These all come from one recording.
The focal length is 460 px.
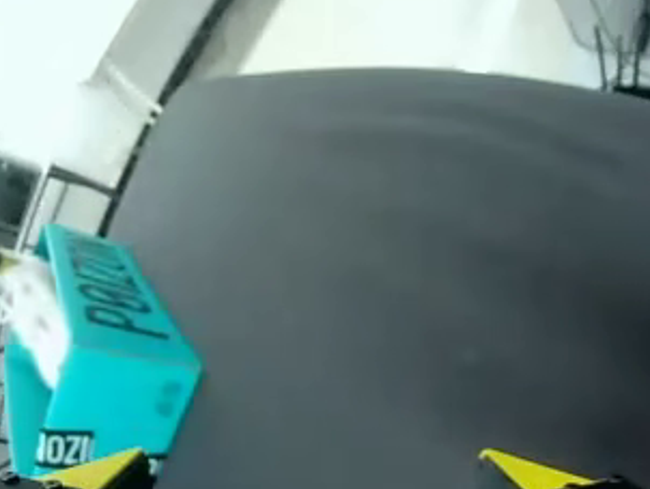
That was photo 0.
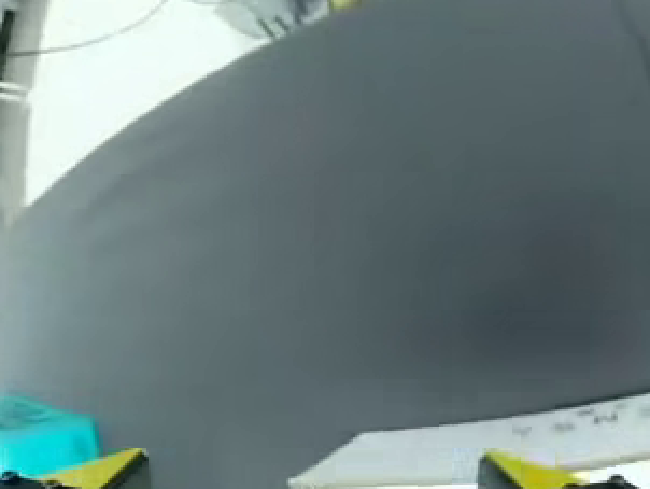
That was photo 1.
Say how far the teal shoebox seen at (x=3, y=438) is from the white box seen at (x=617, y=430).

61.5 centimeters

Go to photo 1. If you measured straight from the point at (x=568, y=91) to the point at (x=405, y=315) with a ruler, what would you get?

20.4 centimeters

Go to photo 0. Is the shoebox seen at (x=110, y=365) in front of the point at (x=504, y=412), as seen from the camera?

No

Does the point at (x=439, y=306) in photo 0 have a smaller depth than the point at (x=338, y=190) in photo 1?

Yes

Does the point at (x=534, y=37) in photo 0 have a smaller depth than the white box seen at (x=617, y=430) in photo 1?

No

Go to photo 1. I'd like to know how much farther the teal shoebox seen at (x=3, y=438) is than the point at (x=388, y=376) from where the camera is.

8.8 centimeters

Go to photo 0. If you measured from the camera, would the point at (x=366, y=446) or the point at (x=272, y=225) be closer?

The point at (x=366, y=446)

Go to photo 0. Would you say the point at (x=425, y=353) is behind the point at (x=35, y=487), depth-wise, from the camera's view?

Yes

